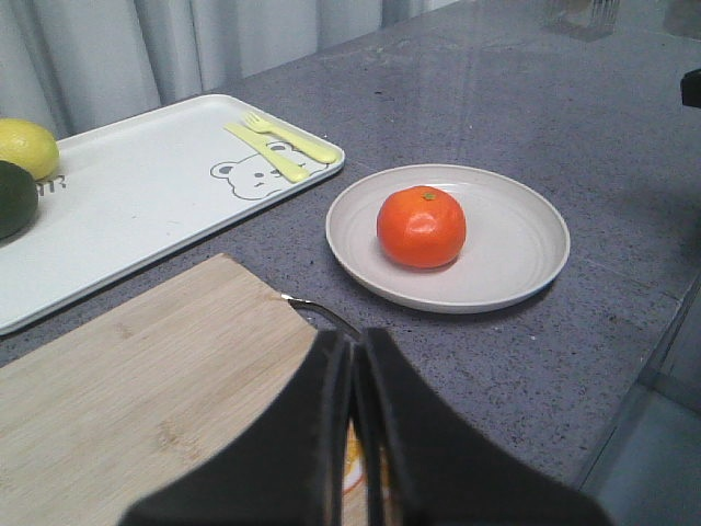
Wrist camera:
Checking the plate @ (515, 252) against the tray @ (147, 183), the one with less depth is the plate.
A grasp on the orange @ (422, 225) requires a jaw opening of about 7.0 centimeters.
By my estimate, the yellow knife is 55.8 centimeters from the camera.
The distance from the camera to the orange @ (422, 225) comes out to 41.1 centimeters.
